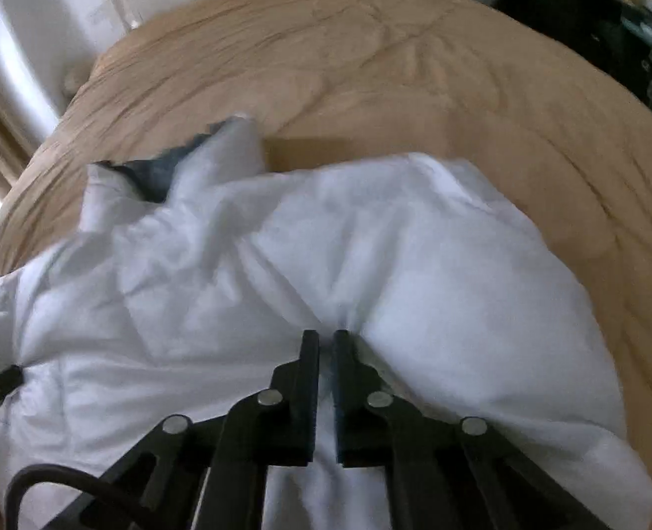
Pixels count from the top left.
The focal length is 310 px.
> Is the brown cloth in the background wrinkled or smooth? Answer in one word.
Wrinkled
> How far off is the spot at (x=275, y=313) from whoever took this picture (cm)? Just the number.
13
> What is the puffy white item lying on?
A brown cloth-covered surface
> the jacket @ (x=378, y=241) further from lens than the spot at (x=425, y=333)
yep
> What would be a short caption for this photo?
Gripper over puffy white fabric
